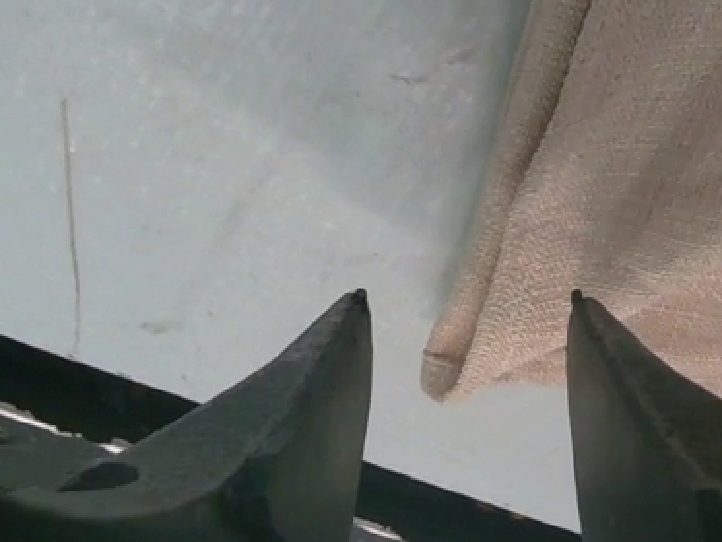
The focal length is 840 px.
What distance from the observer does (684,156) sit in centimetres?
13.7

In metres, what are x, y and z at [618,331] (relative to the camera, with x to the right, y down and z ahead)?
(0.038, 0.009, 0.120)

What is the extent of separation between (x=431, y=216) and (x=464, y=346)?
3.4cm

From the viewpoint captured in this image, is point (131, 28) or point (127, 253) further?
point (127, 253)

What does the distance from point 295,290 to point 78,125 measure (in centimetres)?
5.4

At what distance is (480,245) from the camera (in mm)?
158

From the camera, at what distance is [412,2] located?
0.422 feet

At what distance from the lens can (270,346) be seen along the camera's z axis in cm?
19.7

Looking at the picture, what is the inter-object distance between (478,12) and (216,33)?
0.04m

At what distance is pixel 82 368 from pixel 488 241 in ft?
0.37

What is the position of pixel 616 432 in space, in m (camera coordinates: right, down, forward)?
(0.029, 0.018, 0.092)

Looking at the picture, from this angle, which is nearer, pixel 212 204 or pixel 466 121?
pixel 466 121

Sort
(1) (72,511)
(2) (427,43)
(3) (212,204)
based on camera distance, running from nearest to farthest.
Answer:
(1) (72,511) < (2) (427,43) < (3) (212,204)

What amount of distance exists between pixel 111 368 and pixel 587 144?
4.98 inches

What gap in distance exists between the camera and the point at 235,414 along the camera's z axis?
94mm

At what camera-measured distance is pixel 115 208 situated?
0.17m

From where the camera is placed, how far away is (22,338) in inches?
7.94

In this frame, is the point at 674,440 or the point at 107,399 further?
the point at 107,399

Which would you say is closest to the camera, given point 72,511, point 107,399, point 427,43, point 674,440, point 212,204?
point 72,511

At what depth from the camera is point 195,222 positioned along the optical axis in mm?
169

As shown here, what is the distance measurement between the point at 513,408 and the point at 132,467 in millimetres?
141

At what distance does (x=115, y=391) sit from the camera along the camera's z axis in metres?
0.22

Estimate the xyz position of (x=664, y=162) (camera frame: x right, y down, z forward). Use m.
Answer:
(0.053, -0.019, 0.139)
